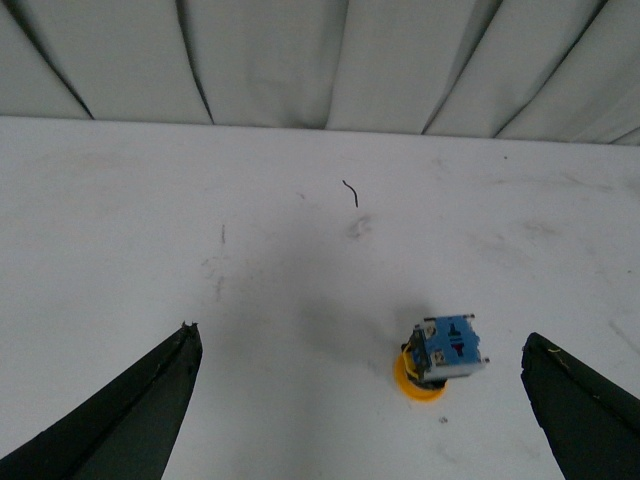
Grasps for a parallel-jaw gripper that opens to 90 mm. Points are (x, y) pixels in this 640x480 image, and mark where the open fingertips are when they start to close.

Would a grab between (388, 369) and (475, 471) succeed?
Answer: No

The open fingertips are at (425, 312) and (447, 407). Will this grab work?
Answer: Yes

